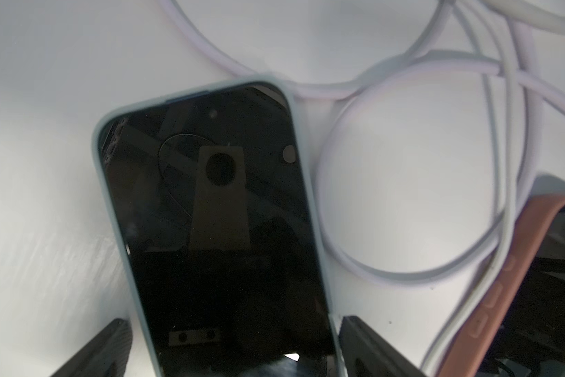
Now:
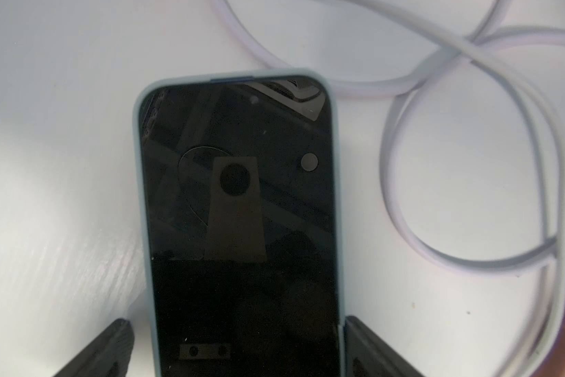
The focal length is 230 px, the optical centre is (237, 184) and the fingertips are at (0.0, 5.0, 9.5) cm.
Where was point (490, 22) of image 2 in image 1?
[422, 44]
